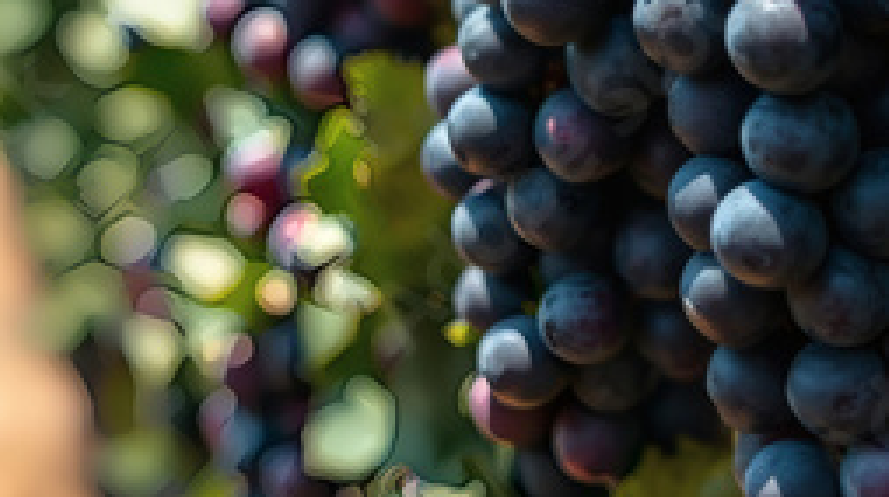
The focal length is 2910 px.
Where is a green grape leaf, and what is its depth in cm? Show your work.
Pixel: (383, 180)
Edge pixels: (362, 57), (407, 306)
Size in pixels = √((407 − 362)² + (306 − 57)²) = 253 px
True size ≈ 5.1 cm
Depth = focal length × true size / size in pixels = 2910 × 5.1 / 253 = 58.7 cm
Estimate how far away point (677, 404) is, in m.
0.54
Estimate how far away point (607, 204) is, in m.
0.51
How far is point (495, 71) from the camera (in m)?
0.51
